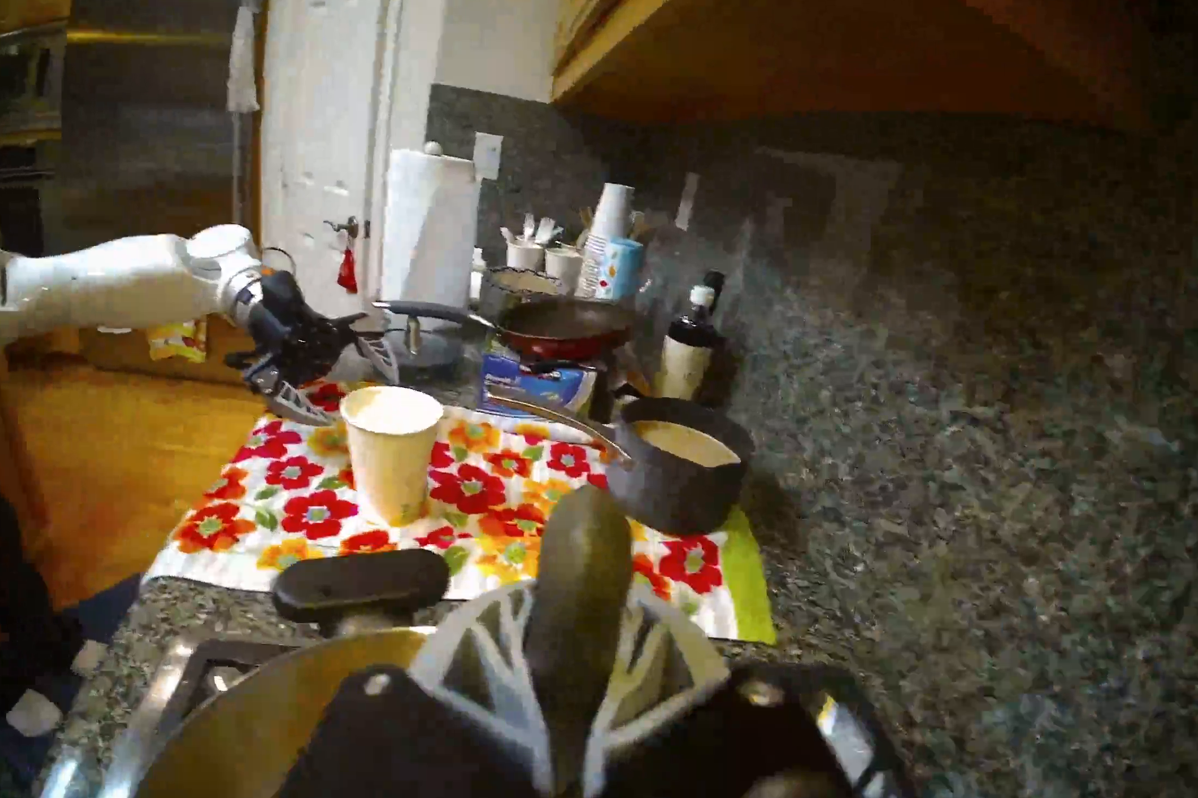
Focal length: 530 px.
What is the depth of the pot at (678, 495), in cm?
54.4
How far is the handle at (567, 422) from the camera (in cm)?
55.9
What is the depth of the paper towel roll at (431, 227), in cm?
88.9
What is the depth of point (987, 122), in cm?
36.5
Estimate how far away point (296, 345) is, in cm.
52.1
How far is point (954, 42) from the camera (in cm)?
25.2
